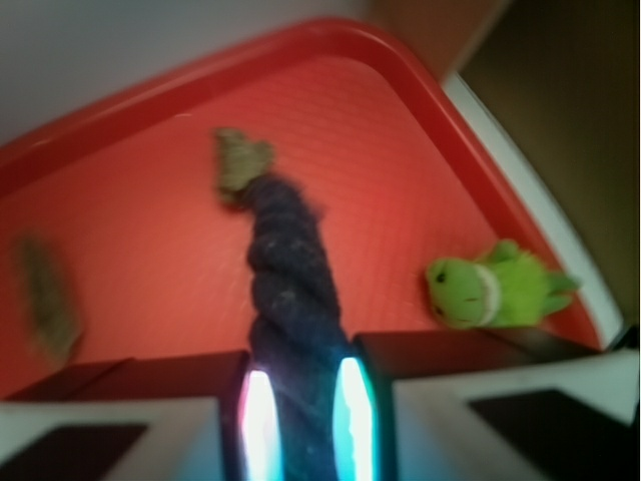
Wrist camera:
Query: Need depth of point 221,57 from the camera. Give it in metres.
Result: Looks like 0.184 m.
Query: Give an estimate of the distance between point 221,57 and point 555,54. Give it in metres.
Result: Looks like 0.181 m.
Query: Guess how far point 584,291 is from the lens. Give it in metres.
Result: It's 0.196 m away.
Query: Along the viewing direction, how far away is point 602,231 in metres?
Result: I'd say 0.190 m.
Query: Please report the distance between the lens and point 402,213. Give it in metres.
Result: Close to 0.188 m.
